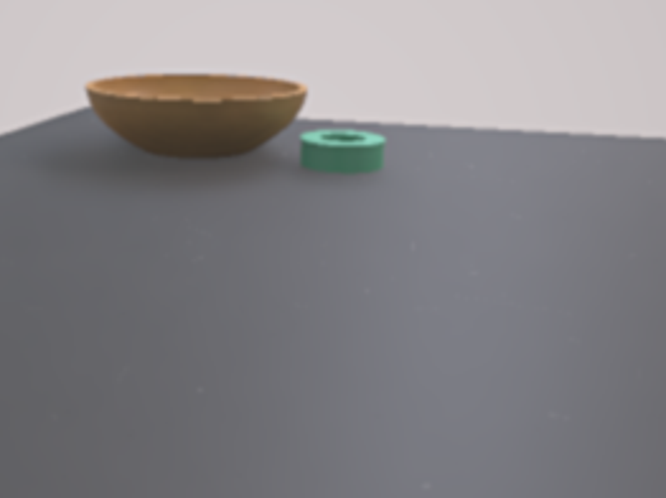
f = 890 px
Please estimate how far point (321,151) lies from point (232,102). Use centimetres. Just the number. 6.7
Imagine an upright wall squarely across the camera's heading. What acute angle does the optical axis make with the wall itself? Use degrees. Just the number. 73
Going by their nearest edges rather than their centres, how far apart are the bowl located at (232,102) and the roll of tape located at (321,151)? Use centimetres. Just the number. 1.5
